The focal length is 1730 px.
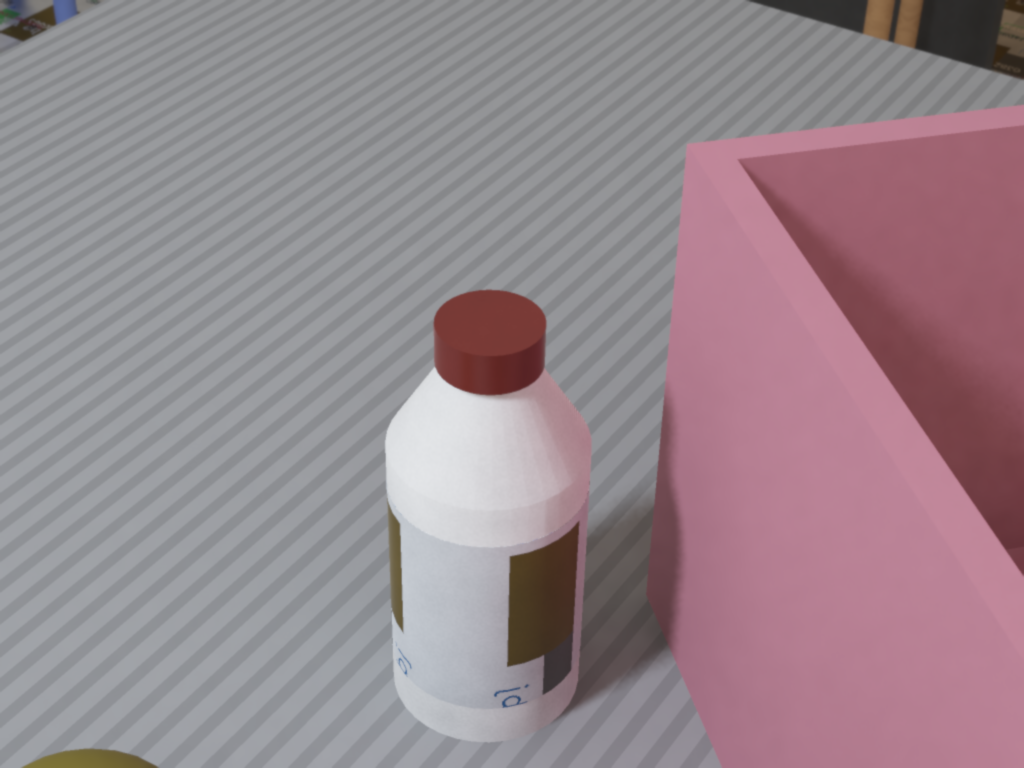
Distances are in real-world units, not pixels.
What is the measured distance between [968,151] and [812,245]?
49mm

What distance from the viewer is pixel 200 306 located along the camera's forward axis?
694 mm

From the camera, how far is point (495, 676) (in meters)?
0.502

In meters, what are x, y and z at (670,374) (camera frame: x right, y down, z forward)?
(0.047, -0.003, 0.509)

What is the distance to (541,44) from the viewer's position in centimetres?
87.8

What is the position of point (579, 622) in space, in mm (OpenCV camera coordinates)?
(20, 71, 517)

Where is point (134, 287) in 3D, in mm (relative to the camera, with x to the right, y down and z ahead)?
(-153, -39, 703)

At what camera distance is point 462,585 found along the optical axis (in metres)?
0.480

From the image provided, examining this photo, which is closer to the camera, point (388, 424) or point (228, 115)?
point (388, 424)

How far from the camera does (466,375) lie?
0.453 meters

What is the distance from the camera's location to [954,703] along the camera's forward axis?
0.350 metres

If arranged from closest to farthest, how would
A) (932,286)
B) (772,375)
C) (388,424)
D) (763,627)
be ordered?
(772,375)
(763,627)
(932,286)
(388,424)

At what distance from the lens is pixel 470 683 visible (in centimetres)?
50.4

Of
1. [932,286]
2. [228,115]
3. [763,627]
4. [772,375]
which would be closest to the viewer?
[772,375]

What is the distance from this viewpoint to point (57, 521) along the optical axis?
593 mm

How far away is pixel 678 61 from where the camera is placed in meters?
0.866

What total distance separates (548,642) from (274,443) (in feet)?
0.548

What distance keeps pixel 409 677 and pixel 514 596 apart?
0.055 meters

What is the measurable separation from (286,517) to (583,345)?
0.481 ft

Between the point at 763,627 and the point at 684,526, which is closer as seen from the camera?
the point at 763,627

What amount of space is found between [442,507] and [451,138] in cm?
36.8

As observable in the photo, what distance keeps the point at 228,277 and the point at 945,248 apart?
0.322m
